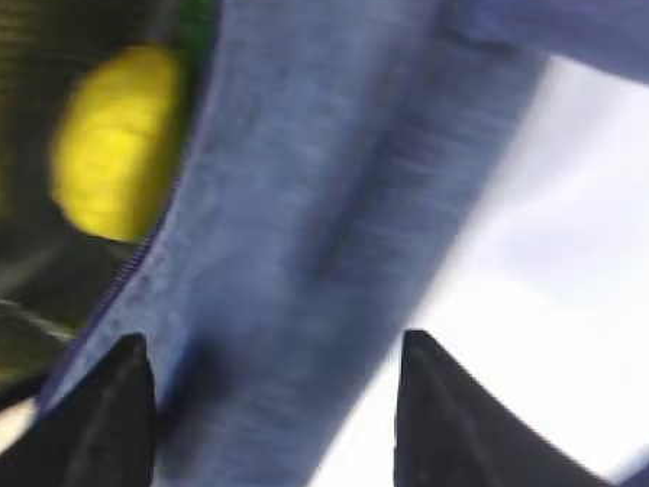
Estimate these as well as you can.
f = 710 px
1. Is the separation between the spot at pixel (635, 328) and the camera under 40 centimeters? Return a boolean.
true
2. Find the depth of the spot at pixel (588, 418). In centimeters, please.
The spot at pixel (588, 418) sits about 27.9 centimeters away.
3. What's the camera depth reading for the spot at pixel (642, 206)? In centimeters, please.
Approximately 27.0 centimeters.
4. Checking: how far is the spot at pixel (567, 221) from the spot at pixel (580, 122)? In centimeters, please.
Estimated: 3.8 centimeters.
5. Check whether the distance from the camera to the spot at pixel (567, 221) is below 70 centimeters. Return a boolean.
true
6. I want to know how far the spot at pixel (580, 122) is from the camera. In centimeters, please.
That's 27.9 centimeters.
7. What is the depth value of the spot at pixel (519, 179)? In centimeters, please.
It's 29.1 centimeters away.
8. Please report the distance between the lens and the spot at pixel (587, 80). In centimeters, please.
Roughly 27.7 centimeters.
